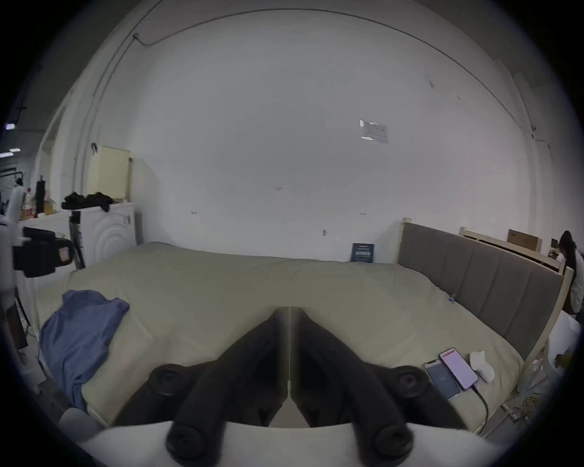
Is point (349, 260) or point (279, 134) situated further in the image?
point (349, 260)

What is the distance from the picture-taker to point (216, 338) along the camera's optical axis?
0.40 metres

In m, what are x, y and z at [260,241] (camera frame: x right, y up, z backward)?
(-0.222, -0.054, -1.211)

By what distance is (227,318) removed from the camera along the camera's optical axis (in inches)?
19.58

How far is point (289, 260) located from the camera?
3.703 ft

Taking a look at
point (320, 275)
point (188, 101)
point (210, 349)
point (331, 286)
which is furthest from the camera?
point (188, 101)

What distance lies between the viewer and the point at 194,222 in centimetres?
119.8

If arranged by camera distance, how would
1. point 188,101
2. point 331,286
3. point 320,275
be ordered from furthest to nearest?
point 188,101 > point 320,275 > point 331,286

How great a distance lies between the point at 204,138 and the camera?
1.09m

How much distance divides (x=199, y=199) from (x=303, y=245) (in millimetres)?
856

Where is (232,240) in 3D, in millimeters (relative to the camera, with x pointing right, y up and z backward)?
(-434, -45, -1213)

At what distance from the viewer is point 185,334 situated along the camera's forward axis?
0.38 meters

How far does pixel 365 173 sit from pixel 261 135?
0.79 m

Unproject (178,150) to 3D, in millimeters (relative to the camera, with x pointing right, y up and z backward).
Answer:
(-922, 676, -1101)

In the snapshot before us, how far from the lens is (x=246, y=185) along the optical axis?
1.15 meters

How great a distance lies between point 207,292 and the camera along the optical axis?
0.62m

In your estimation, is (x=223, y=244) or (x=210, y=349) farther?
(x=223, y=244)

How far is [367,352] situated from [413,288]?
0.49m

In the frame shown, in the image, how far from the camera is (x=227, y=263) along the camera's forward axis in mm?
976

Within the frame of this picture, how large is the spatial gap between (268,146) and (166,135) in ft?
3.11

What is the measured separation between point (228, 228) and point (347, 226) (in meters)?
0.86

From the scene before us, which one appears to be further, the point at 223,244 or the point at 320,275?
the point at 223,244

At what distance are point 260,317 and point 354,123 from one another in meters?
1.33
